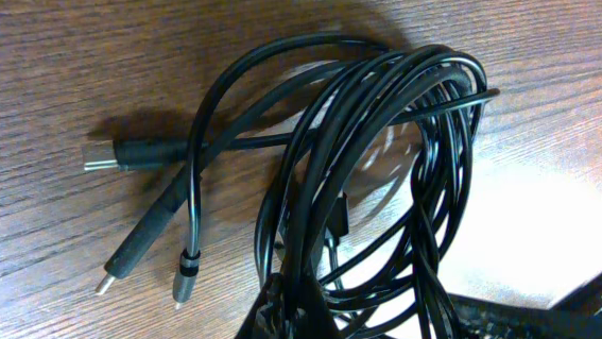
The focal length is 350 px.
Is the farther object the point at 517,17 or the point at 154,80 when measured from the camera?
the point at 517,17

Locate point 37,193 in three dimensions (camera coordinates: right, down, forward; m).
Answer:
(-0.069, 0.006, 0.090)

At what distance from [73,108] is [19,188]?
0.083 ft

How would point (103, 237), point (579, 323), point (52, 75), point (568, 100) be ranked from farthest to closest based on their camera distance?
1. point (568, 100)
2. point (579, 323)
3. point (103, 237)
4. point (52, 75)

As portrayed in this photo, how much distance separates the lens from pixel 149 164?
97mm

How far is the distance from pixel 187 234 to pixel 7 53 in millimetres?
69

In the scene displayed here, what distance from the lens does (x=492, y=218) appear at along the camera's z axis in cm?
23.2

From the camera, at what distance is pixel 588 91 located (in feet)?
0.72

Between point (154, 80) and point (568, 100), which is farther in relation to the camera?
point (568, 100)

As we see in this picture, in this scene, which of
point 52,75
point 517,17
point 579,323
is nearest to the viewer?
point 52,75

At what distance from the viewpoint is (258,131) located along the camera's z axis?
11.4cm

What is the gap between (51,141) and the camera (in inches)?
3.39

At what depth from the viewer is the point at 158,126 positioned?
0.10 m

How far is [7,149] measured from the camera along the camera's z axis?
8.2cm

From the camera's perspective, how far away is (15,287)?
97mm

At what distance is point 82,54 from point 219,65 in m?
0.03

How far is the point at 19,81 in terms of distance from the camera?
78 mm

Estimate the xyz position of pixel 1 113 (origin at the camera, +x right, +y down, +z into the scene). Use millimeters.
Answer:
(-69, -13, 79)

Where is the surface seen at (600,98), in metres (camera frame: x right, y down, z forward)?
(0.203, -0.048, 0.232)

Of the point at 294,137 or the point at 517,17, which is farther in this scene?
the point at 517,17

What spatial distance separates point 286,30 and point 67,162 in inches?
2.80

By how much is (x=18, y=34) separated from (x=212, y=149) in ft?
0.17
